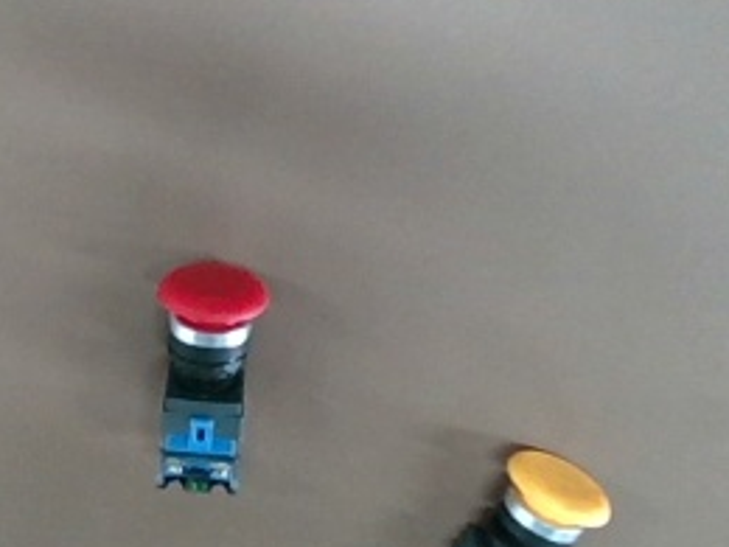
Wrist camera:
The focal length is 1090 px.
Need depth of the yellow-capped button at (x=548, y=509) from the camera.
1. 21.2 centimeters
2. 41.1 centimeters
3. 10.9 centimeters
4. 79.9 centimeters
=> 2. 41.1 centimeters
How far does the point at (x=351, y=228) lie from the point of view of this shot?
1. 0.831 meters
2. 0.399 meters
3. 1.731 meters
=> 2. 0.399 meters
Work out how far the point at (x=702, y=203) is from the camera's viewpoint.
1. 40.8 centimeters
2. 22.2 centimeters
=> 1. 40.8 centimeters
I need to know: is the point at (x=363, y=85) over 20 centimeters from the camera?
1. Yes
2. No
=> 1. Yes
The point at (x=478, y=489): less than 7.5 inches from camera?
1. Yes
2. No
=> 2. No
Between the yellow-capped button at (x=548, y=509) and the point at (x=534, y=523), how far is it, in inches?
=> 0.4 inches.
